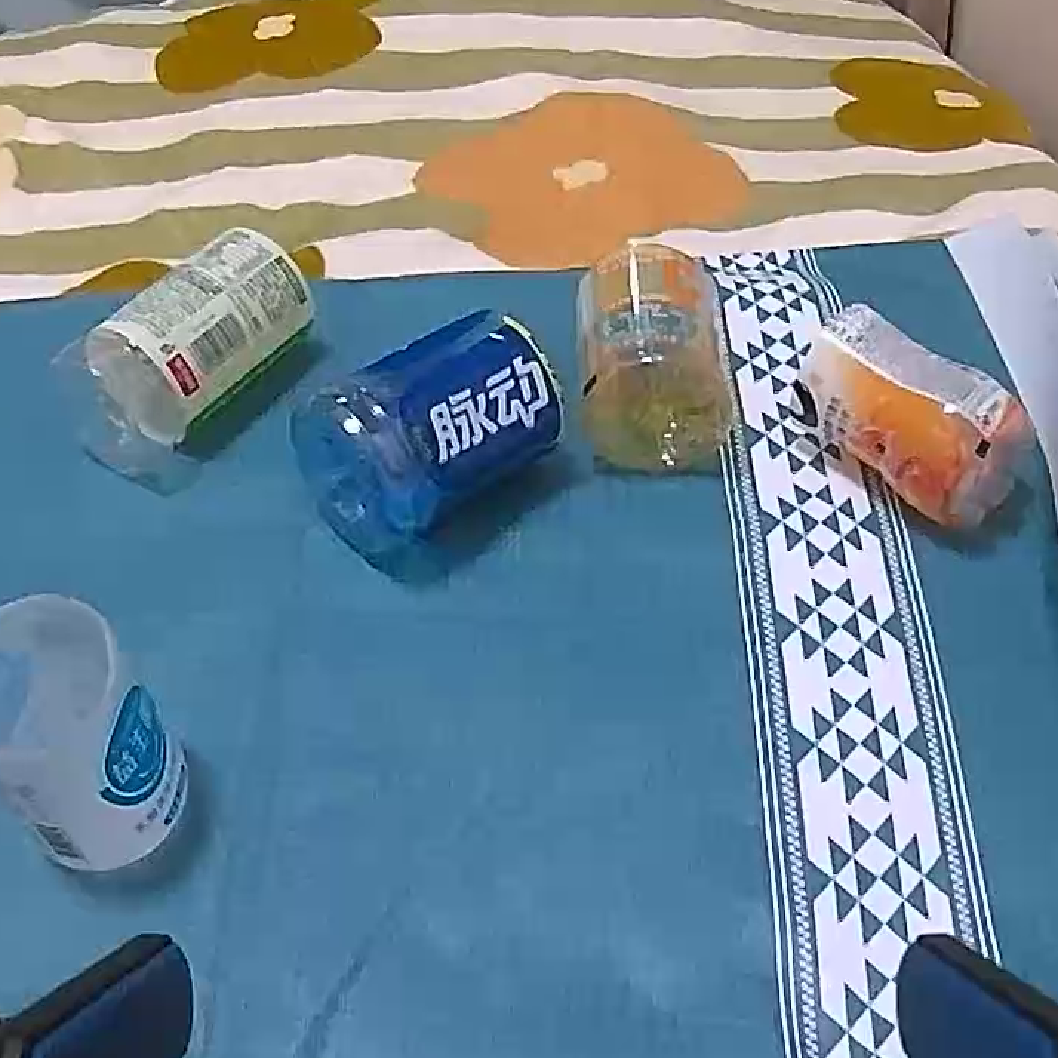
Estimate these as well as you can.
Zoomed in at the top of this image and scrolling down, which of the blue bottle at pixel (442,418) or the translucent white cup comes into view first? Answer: the blue bottle
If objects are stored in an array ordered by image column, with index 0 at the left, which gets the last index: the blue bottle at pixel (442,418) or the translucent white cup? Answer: the blue bottle
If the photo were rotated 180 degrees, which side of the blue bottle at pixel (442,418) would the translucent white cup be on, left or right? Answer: right
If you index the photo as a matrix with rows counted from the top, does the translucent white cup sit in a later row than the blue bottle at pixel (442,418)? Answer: yes
